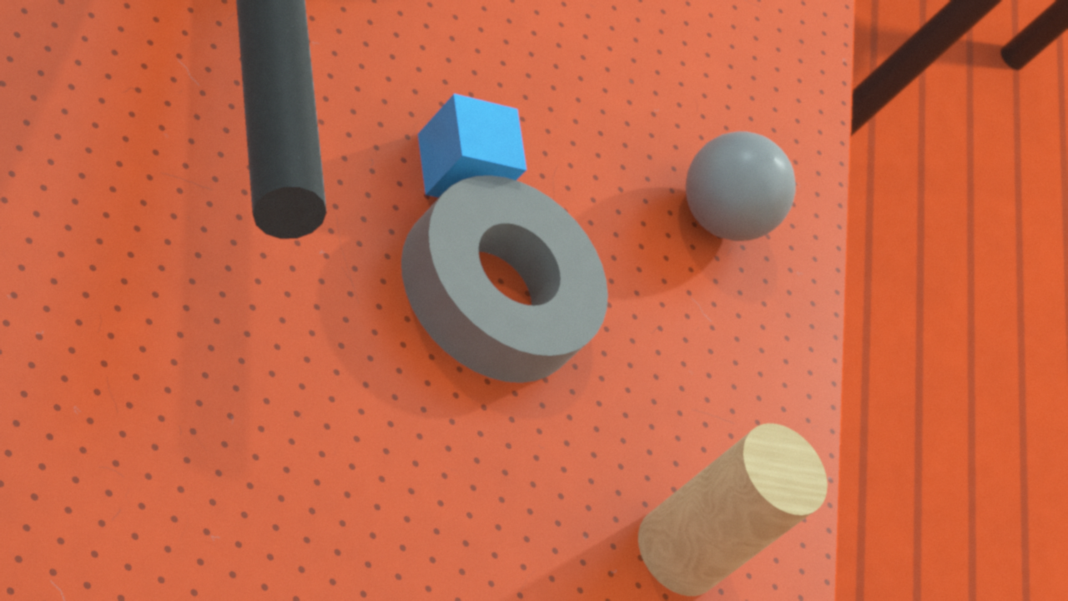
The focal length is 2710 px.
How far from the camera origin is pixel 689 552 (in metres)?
0.877

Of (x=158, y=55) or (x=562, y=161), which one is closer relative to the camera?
(x=158, y=55)

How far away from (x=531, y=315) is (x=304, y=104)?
0.121 m

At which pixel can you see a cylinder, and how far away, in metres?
[732, 509], 0.858 metres

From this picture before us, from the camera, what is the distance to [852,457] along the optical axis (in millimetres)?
2173

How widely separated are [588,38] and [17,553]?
33.9cm

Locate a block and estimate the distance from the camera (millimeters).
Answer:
(470, 143), 912 millimeters

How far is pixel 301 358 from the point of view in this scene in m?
0.860

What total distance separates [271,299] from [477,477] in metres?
0.088

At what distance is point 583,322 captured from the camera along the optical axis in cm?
90.6

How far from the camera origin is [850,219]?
2.322 m

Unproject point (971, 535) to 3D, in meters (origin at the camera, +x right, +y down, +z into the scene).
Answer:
(0.356, 0.191, 2.201)

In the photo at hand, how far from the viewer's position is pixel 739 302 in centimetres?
98.1

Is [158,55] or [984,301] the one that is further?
[984,301]

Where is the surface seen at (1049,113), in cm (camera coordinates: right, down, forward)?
(48.7, -17.7, 255.5)

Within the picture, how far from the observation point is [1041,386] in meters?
2.344

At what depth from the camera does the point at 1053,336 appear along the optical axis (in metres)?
2.388

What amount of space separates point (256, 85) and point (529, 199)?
132 millimetres

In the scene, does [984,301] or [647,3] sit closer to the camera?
[647,3]
